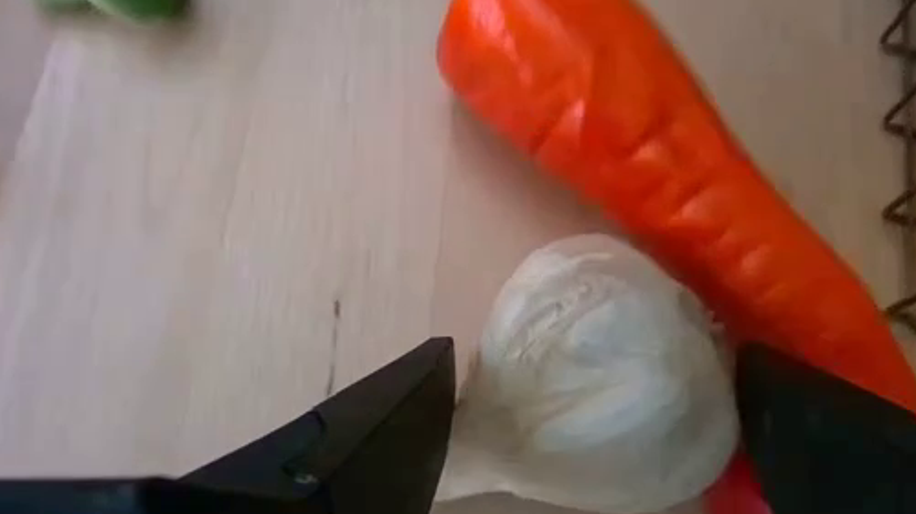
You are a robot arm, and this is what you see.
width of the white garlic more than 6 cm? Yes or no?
no
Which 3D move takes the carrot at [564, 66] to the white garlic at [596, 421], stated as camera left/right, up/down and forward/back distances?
right by 0.4 cm, down by 5.8 cm and back by 1.7 cm
